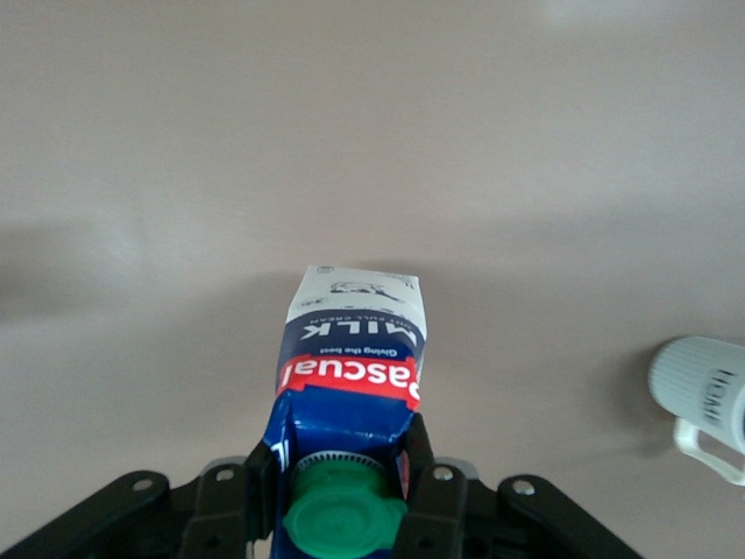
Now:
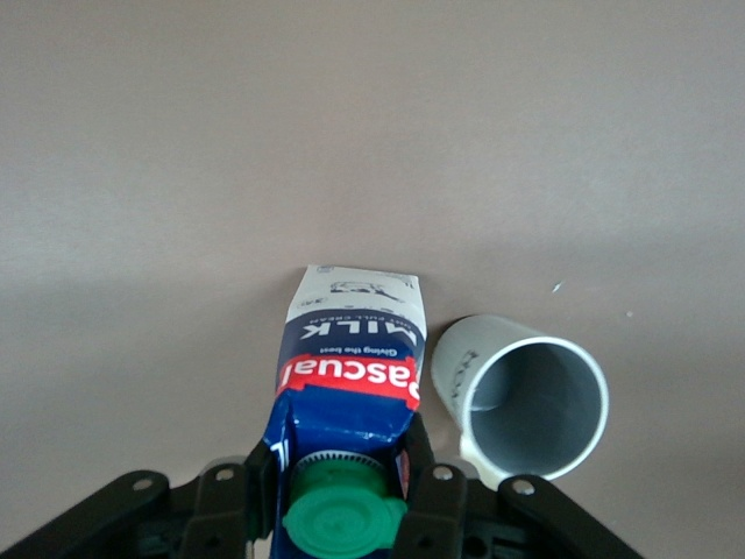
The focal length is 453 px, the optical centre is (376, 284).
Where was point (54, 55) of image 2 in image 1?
[374, 145]
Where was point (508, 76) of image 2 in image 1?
[715, 147]
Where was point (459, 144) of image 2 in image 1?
[676, 203]
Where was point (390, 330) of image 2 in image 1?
moved
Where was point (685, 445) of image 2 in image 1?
out of view
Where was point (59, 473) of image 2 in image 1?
hidden
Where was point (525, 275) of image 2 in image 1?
[723, 304]
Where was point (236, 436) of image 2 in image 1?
[500, 437]
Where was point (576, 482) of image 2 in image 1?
out of view
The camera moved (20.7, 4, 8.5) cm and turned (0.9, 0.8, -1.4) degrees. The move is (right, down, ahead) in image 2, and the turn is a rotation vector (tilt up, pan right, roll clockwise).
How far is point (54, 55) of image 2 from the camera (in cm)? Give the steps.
Same point in image 1: (374, 145)
Lens distortion: small
With the camera's turn undone = (374, 145) rotated by (-0.9, -0.8, 1.4) degrees = (371, 153)
Parallax in x = 371 − 54 = 317 px
Pixels from centre = 371 − 376 = -5 px
Depth = (focal length × move right − pixels from centre × move ahead) / parallax = (453 × 20.7 − (-5) × 8.5) / 317 = (9377.1 − (-42.5)) / 317 = 9419.6 / 317 = 29.7 cm
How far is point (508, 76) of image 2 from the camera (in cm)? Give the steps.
Same point in image 1: (715, 147)
Lens distortion: small
With the camera's turn undone = (715, 147) rotated by (-0.9, -0.8, 1.4) degrees = (707, 164)
Parallax in x = 707 − 508 = 199 px
Pixels from centre = 707 − 376 = 331 px
Depth = (focal length × move right − pixels from centre × move ahead) / parallax = (453 × 20.7 − 331 × 8.5) / 199 = (9377.1 − 2813.5) / 199 = 6563.6 / 199 = 33.0 cm
